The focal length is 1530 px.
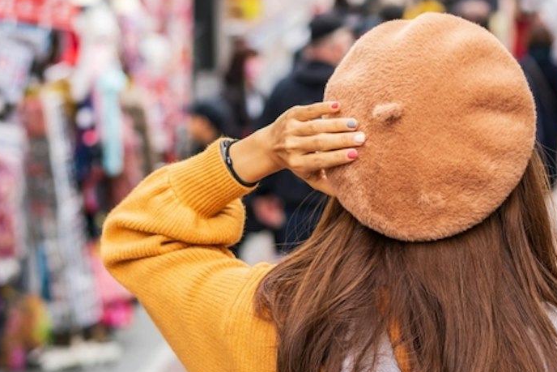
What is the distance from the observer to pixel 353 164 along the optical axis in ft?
6.97

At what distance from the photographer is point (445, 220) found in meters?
2.10

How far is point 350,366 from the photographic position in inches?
84.2

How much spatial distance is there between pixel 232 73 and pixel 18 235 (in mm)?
2283

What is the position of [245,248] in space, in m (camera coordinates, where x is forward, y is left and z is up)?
(11.50, 0.24, -0.46)

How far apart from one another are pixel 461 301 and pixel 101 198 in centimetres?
770

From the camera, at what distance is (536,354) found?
2114 millimetres

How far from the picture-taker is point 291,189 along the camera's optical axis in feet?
23.7

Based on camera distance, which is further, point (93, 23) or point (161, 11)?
point (161, 11)

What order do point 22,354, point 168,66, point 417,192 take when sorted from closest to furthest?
point 417,192 → point 22,354 → point 168,66

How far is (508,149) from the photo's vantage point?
2106 mm

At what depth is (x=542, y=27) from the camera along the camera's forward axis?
13468 millimetres

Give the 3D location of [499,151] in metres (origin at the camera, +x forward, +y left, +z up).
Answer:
(2.10, -0.31, 0.05)

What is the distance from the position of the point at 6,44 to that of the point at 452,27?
7133 mm

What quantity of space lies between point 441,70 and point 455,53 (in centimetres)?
3

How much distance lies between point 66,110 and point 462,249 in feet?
24.5

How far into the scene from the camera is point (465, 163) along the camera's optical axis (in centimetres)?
208

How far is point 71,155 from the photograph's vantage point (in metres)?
9.40

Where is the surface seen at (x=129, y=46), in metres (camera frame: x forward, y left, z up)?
(10.36, 1.00, 0.94)

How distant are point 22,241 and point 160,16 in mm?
4883

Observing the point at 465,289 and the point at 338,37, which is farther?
the point at 338,37

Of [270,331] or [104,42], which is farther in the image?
[104,42]

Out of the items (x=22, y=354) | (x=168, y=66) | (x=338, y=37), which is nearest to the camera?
(x=338, y=37)
